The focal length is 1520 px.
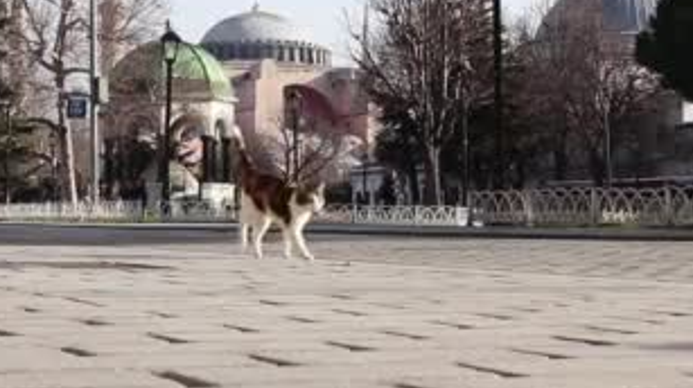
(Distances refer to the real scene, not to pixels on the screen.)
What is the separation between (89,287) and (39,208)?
140ft

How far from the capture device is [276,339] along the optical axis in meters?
6.19

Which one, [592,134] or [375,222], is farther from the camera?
[592,134]

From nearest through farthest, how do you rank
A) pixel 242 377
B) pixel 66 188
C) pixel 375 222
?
1. pixel 242 377
2. pixel 375 222
3. pixel 66 188

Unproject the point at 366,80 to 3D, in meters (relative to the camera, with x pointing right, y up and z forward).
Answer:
(0.74, 4.15, 55.42)

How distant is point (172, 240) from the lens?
80.7 feet

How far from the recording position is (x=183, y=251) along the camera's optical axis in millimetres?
17998

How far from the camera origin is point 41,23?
168ft

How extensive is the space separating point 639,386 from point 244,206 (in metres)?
11.7

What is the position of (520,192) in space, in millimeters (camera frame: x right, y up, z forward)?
(3407, 25, 29989)

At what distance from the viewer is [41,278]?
10976 mm

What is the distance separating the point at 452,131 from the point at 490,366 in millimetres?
50273

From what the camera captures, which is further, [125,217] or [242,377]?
[125,217]

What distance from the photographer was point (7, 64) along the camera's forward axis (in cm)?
5763

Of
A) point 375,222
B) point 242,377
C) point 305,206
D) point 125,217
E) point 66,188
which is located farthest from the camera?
point 66,188

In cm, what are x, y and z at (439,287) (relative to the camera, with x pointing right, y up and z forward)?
(64, -64, 1055)

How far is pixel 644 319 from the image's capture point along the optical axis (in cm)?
768

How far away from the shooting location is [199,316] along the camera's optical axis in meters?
7.48

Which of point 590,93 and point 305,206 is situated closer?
point 305,206

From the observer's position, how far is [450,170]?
64.6 meters

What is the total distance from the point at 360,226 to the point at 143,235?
6805 mm

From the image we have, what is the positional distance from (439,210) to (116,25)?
18934 mm

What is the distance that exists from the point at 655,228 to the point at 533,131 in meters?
38.1
